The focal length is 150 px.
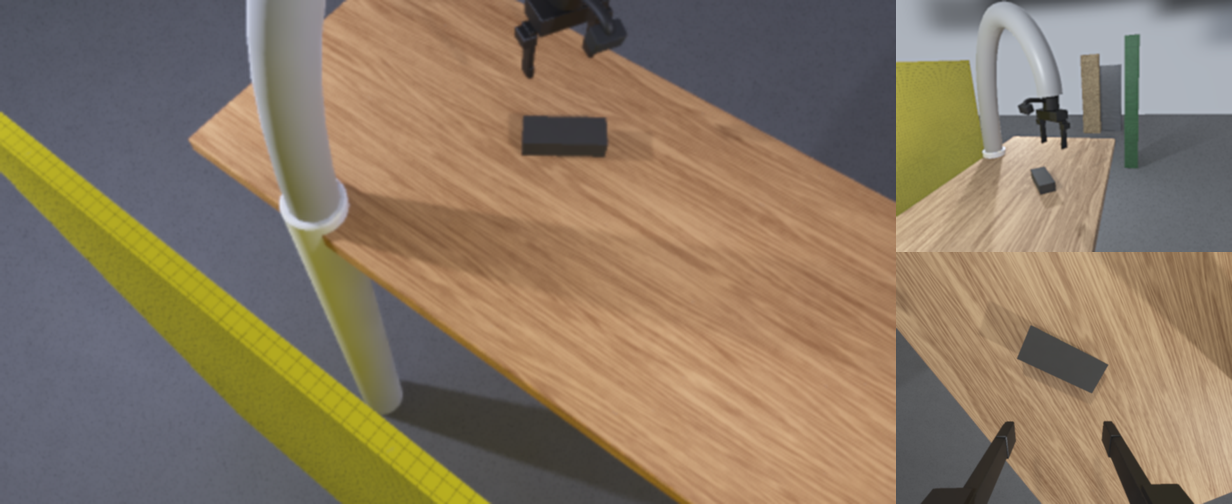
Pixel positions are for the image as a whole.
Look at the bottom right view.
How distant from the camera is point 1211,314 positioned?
21.6 cm

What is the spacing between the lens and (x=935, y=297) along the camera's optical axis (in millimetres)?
196

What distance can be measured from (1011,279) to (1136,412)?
0.280 metres

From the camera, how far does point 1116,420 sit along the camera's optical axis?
0.849ft

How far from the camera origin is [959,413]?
1.151 meters

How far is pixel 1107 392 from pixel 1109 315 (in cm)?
11.8

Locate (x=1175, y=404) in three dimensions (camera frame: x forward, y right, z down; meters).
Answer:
(0.255, 0.194, 0.046)

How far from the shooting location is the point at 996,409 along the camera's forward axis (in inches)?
9.62

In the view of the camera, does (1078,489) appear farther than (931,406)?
No

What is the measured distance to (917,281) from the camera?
191 mm

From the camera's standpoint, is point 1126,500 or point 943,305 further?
point 1126,500

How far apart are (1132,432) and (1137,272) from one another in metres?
0.253

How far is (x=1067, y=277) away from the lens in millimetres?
196

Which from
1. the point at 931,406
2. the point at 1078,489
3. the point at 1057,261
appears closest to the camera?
the point at 1057,261

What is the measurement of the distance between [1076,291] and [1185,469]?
0.391m

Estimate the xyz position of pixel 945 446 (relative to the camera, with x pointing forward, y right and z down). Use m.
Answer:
(1.228, -0.996, 0.573)

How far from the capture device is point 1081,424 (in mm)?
258
